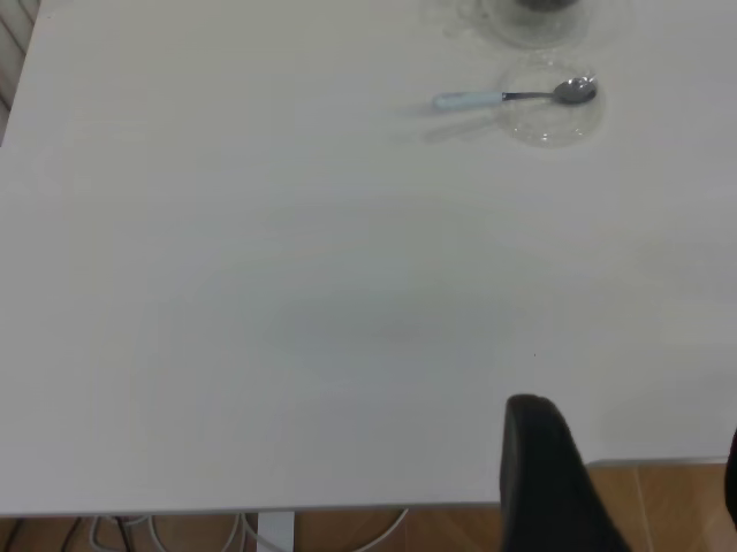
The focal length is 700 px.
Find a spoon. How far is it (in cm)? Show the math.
Position in the image: (577, 91)
Edges: (435, 108), (597, 88)
Size in pixels = √((597 - 435)² + (108 - 88)²) = 163 px
True size ≈ 13.3 cm
Distance = focal length × true size / size in pixels = 700 × 13.3 / 163 = 57.1 cm
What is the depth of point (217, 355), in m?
0.488
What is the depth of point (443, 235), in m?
0.525
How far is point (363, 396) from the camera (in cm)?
47.3
